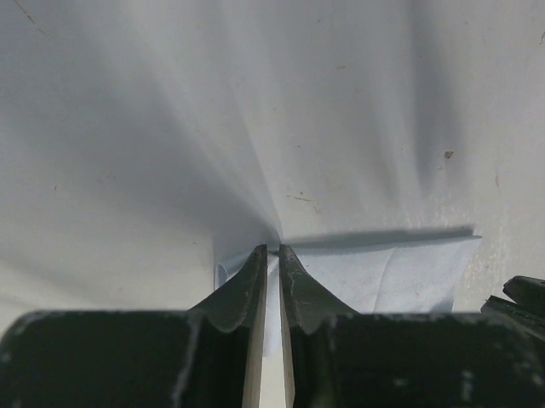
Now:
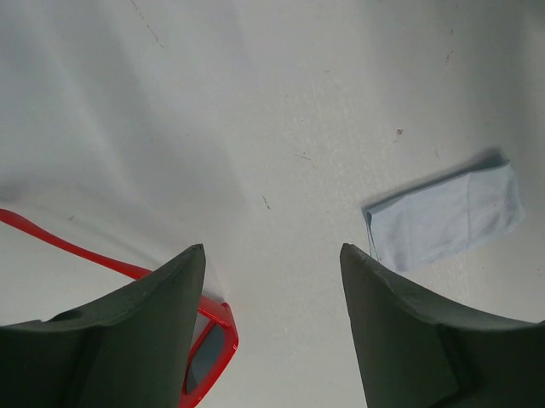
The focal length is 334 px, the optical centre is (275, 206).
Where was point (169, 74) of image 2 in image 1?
[63, 83]
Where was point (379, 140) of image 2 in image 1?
[416, 169]
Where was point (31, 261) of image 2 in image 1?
out of view
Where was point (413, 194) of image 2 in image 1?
[455, 236]
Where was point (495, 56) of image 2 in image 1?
out of view
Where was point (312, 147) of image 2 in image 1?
[313, 185]
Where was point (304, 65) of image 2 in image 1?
[303, 59]
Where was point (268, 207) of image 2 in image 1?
hidden
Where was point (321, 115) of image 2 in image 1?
[329, 137]
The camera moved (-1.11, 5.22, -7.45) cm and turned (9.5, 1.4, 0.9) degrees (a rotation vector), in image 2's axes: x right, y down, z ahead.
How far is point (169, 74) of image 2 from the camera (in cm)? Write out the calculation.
Same point in image 1: (63, 83)
Lens distortion: small
With the camera's turn undone = (63, 83) rotated by (-9.5, -1.4, -0.9) degrees = (60, 145)
Shift in x = 60 - 169 = -109 px
Pixels from centre = 60 - 275 = -215 px
Depth = (focal length · move right - pixels from centre · move ahead) / shift = (334 · (-1.11) - (-215) · (-7.45)) / (-109) = (-370.74 - 1601.75) / (-109) = -1972.49 / (-109) = 18.1 cm
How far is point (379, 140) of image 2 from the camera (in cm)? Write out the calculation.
Same point in image 1: (416, 169)
Lens distortion: small
With the camera's turn undone = (416, 169) rotated by (-9.5, -1.4, -0.9) degrees = (406, 223)
Shift in y = 223 - 140 = 83 px
Pixels from centre = 223 - 206 = 17 px
Depth = (focal length · move down - pixels from centre · move ahead) / shift = (334 · 5.22 - 17 · (-7.45)) / 83 = (1743.48 - (-126.65)) / 83 = 1870.13 / 83 = 22.5 cm
